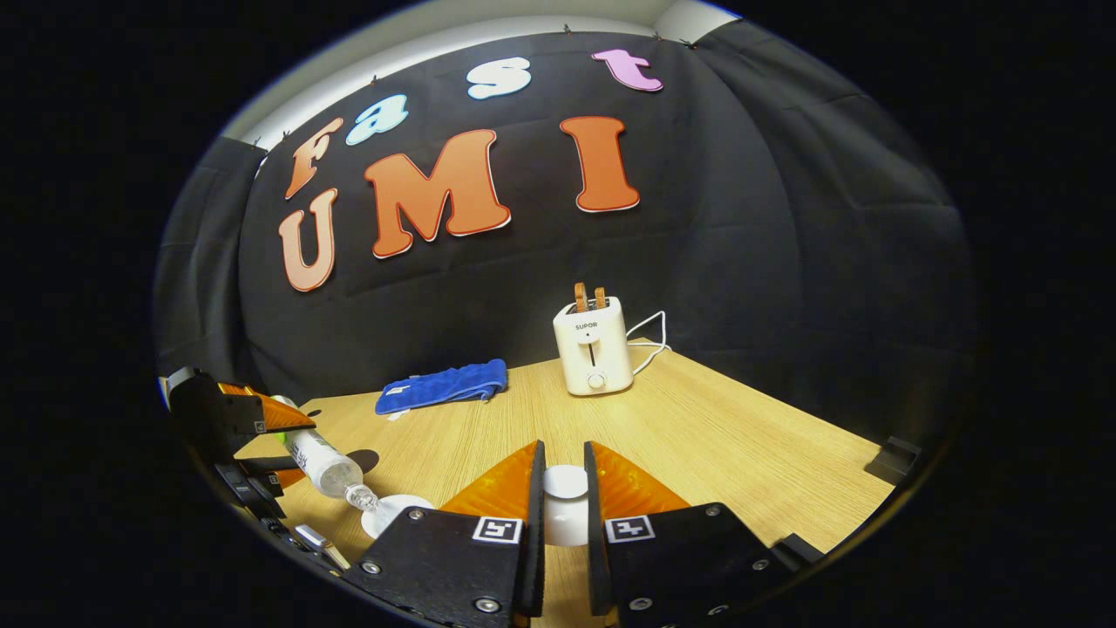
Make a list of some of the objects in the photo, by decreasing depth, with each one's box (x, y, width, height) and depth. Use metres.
- orange letter: [561, 116, 79, 96]; 0.587 m
- blue towel: [375, 358, 132, 56]; 0.558 m
- orange letter: [364, 129, 147, 130]; 0.554 m
- white toaster: [553, 296, 80, 100]; 0.428 m

